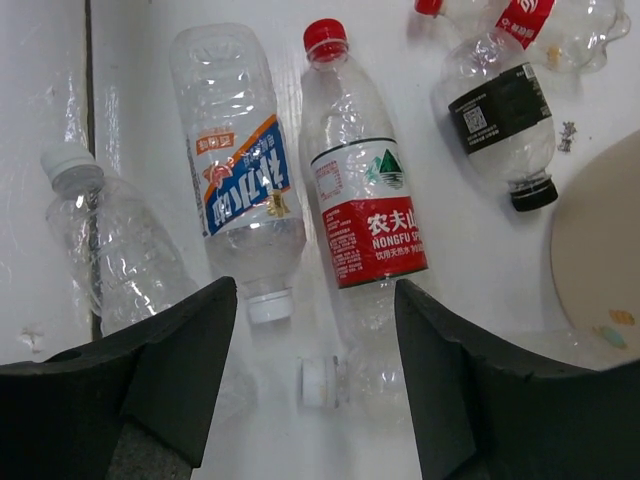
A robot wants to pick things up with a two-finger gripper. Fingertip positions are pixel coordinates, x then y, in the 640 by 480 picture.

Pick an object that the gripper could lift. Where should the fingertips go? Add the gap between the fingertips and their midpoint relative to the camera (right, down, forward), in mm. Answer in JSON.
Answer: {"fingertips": [[179, 185], [304, 160]], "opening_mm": 85, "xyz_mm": [-58, -44, 267]}

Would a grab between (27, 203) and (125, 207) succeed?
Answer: No

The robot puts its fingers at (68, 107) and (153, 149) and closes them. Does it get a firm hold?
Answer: No

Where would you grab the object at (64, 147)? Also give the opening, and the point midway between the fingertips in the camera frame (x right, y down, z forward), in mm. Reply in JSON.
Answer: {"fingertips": [[39, 146], [123, 194]], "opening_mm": 69, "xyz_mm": [-178, -48, 279]}

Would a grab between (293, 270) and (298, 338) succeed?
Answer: No

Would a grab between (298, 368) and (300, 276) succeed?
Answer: No

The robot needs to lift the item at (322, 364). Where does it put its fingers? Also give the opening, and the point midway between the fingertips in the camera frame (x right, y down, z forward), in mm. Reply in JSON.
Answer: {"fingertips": [[285, 374], [349, 375]], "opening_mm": 45, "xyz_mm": [-8, 96, 272]}

